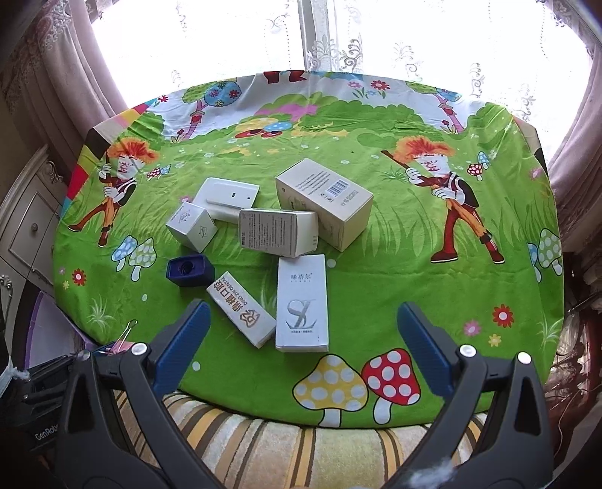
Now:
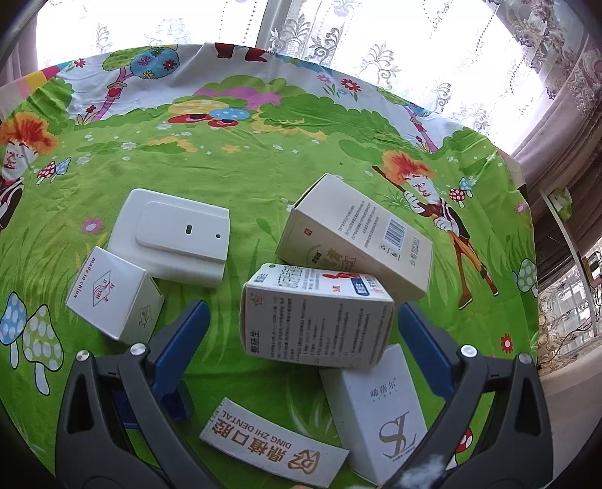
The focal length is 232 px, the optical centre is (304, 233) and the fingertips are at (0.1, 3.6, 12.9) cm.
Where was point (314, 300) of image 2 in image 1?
[262, 213]
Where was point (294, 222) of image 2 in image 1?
[277, 185]
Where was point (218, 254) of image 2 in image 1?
[246, 206]
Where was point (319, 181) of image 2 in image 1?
[297, 163]
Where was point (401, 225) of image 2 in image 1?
[346, 183]
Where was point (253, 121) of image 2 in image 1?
[293, 129]
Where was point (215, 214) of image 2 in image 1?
[249, 187]
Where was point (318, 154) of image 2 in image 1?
[334, 146]
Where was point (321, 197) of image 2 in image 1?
[294, 171]
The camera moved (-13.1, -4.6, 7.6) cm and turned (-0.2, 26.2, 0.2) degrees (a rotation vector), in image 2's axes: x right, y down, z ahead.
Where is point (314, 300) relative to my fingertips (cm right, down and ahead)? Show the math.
Match in image 1: (262, 213)
Lens distortion: small
With the camera's turn undone = (262, 213) rotated by (0.2, -26.2, -0.2) degrees = (132, 208)
Disparity in x = 132 - 314 = -182 px
Pixels from centre = 132 - 304 = -172 px
Depth = (focal length × move right - pixels from centre × move ahead) / disparity = (232 × (-13.1) - (-172) × 7.6) / (-182) = (-3039.2 - (-1307.2)) / (-182) = -1732 / (-182) = 9.5 cm
Right of the camera ≈ 0.4 cm
Down from the camera ≈ 2.9 cm
Offset = (right, down, depth) - fingertips = (0.4, 2.9, 9.5) - (0.1, 3.6, 12.9) = (0.3, -0.7, -3.4) cm
Would the fingertips close on that exact spot? maybe
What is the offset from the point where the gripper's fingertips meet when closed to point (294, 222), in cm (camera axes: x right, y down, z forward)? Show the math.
Match in image 1: (277, 185)
Lens distortion: small
With the camera's turn undone = (277, 185) rotated by (0.2, -26.2, -0.2) degrees = (154, 176)
Disparity in x = 154 - 294 = -140 px
Pixels from centre = 154 - 304 = -150 px
Depth = (focal length × move right - pixels from centre × move ahead) / disparity = (232 × (-13.1) - (-150) × 7.6) / (-140) = (-3039.2 - (-1140)) / (-140) = -1899.2 / (-140) = 13.6 cm
Right of the camera = (x - centre x) × depth / focal length = (294 - 304) × 13.6 / 232 = -0.6 cm
Down from the camera = (y - centre y) × depth / focal length = (222 - 233) × 13.6 / 232 = -0.6 cm
Offset = (right, down, depth) - fingertips = (-0.6, -0.6, 13.6) - (0.1, 3.6, 12.9) = (-0.7, -4.2, 0.7) cm
Would the fingertips close on that exact spot? no
